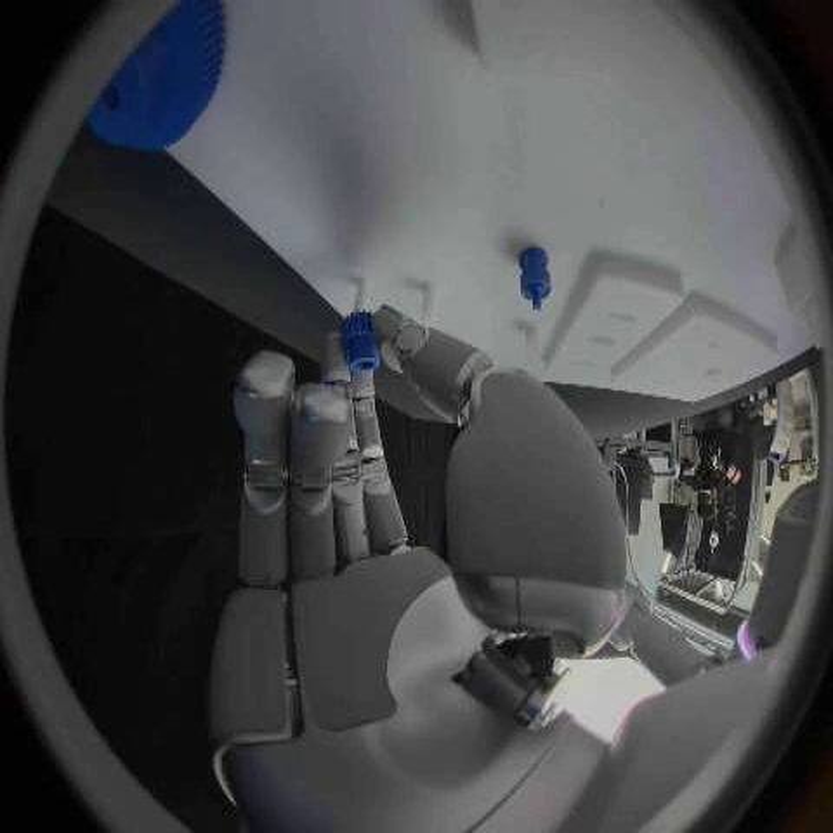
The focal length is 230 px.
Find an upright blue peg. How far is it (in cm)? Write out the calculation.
Pixel: (533, 271)
Edges: (532, 246), (538, 309)
Size in pixels = √((538 − 532)² + (309 − 246)²) = 63 px
Actual size ≈ 2.3 cm
Distance = focal length × actual size / size in pixels = 230 × 2.3 / 63 = 8.4 cm
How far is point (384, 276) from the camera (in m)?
0.126
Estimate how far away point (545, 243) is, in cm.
8.1
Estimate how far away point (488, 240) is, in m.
0.089
